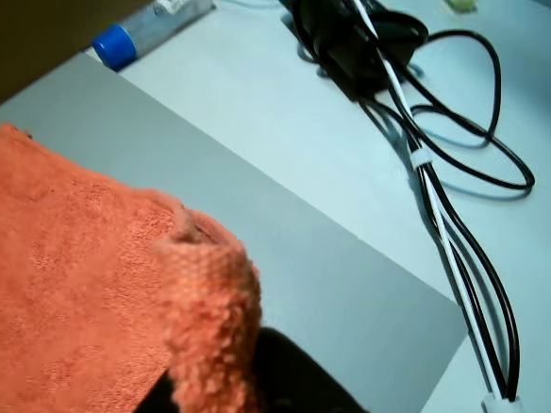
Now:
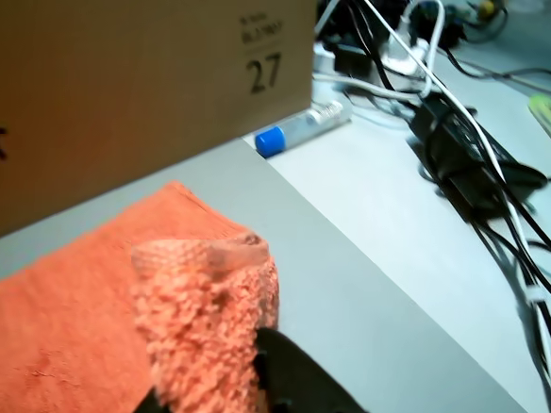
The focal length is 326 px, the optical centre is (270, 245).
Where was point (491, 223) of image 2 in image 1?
[377, 95]
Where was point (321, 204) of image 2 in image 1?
[191, 113]
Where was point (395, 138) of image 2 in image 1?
[268, 18]
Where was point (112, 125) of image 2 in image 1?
out of view
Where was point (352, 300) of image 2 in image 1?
[237, 213]
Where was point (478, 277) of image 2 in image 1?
[368, 157]
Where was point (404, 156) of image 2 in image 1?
[280, 39]
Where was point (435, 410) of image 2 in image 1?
[333, 302]
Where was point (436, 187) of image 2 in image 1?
[318, 67]
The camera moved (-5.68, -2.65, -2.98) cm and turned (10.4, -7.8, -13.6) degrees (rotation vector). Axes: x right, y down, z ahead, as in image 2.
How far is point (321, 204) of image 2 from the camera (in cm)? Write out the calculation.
In image 1: (191, 113)
Lens distortion: small
Without the rotation = (191, 113) rotated by (-10.4, 7.8, 13.6) degrees = (263, 171)
Shift in x = 263 - 321 = -58 px
Pixels from centre = 263 - 270 = -7 px
Depth = (focal length * move right - pixels from centre * move ahead) / shift = (326 * (-5.68) - (-7) * (-2.98)) / (-58) = (-1851.68 - 20.86) / (-58) = -1872.54 / (-58) = 32.3 cm
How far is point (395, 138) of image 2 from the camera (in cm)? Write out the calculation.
In image 1: (268, 18)
Lens distortion: small
Without the rotation = (268, 18) rotated by (-10.4, 7.8, 13.6) degrees = (353, 103)
Shift in x = 353 - 395 = -42 px
Pixels from centre = 353 - 270 = 83 px
Depth = (focal length * move right - pixels from centre * move ahead) / shift = (326 * (-5.68) - 83 * (-2.98)) / (-42) = (-1851.68 - (-247.34)) / (-42) = -1604.34 / (-42) = 38.2 cm
